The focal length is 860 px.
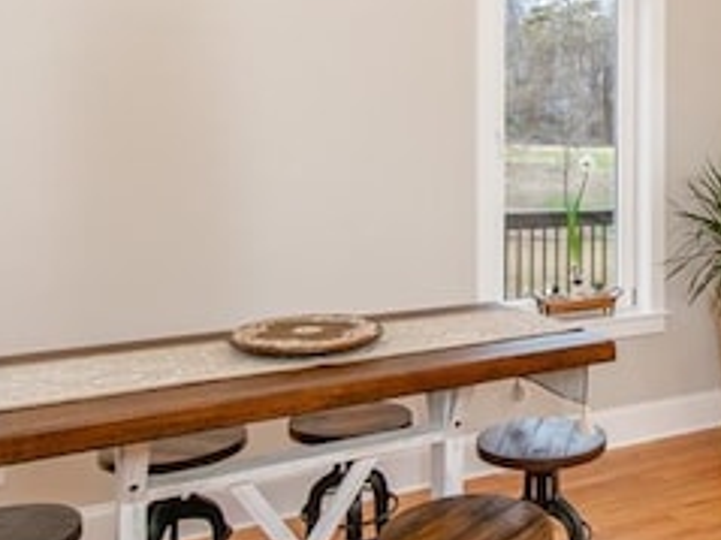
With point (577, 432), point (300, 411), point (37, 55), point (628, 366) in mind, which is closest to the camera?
point (300, 411)

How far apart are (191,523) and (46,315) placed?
0.95 m

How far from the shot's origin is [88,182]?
3.35 meters

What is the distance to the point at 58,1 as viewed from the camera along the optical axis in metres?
3.23

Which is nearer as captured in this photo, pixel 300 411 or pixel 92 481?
pixel 300 411

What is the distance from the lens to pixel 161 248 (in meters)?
3.45

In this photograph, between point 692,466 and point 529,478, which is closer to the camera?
point 529,478

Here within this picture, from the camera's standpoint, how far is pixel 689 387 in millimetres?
4261

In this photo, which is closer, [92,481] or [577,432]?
[577,432]

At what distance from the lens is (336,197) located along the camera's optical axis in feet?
11.8

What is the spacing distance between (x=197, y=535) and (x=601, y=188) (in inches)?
88.1

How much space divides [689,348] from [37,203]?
2948 millimetres

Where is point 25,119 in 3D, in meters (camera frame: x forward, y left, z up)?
(3.27, 1.08, 0.54)

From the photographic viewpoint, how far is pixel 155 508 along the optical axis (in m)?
2.76

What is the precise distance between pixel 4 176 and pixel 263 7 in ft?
3.41

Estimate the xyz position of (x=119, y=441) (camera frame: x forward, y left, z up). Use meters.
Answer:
(2.08, 0.47, -0.34)

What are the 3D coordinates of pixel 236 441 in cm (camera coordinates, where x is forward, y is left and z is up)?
(281, 32, -48)

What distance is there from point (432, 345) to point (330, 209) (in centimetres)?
119

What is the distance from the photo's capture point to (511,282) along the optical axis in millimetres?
4017

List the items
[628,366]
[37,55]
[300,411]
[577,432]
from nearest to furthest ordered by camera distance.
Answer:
[300,411]
[577,432]
[37,55]
[628,366]

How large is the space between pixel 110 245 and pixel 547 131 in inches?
74.0

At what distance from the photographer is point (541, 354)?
241cm

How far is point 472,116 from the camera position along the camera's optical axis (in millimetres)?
3711
